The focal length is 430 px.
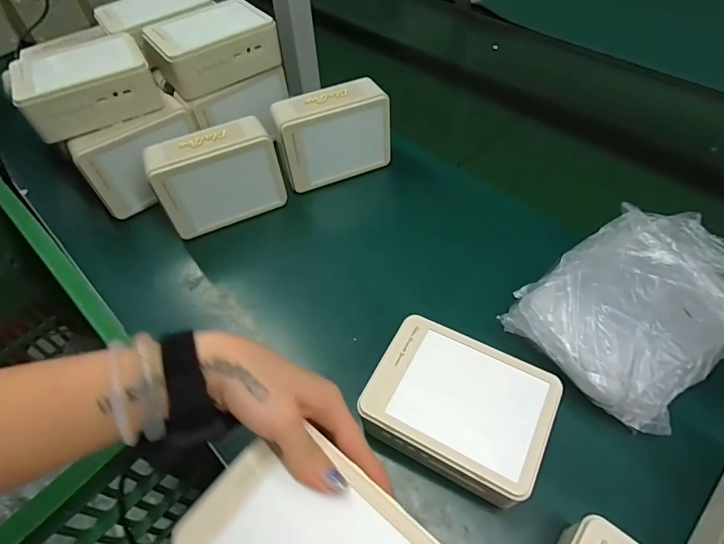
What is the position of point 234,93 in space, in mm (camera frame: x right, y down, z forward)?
(-160, -224, 546)

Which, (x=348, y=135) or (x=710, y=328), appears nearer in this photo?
(x=710, y=328)

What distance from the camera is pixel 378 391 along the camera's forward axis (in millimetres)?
354

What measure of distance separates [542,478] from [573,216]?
15.84 inches

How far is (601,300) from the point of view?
375mm

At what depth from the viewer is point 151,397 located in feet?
0.839

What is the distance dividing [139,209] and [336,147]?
264 millimetres

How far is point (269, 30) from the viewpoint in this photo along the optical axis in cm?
52.5

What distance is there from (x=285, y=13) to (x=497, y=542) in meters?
0.645

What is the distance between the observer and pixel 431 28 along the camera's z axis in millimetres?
929

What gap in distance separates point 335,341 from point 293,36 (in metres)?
0.454

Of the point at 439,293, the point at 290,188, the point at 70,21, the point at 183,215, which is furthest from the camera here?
the point at 70,21

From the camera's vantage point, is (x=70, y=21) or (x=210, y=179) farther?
(x=70, y=21)

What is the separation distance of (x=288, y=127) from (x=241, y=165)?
10.2 cm

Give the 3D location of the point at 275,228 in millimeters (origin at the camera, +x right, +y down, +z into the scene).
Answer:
(-117, -59, 587)

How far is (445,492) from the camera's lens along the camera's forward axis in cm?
35.3

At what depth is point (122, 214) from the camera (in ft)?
1.778

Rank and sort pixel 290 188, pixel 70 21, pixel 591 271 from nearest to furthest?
pixel 591 271 → pixel 290 188 → pixel 70 21

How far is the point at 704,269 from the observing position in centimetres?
37.6

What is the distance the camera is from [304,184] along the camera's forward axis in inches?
21.76

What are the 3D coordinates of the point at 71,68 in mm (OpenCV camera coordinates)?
(-322, -225, 481)

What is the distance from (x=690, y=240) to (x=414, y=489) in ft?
1.080

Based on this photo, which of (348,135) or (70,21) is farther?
(70,21)
